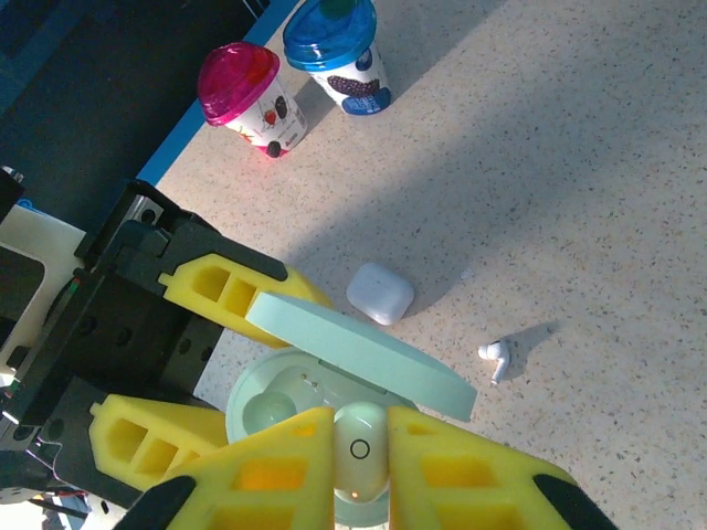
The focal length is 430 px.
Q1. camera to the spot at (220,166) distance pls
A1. approximately 57.2 centimetres

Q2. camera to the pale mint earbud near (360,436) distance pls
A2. approximately 9.1 centimetres

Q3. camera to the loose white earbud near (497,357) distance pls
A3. approximately 32.7 centimetres

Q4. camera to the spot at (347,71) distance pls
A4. approximately 42.1 centimetres

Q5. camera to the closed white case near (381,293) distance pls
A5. approximately 37.6 centimetres

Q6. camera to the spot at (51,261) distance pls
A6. approximately 14.0 centimetres

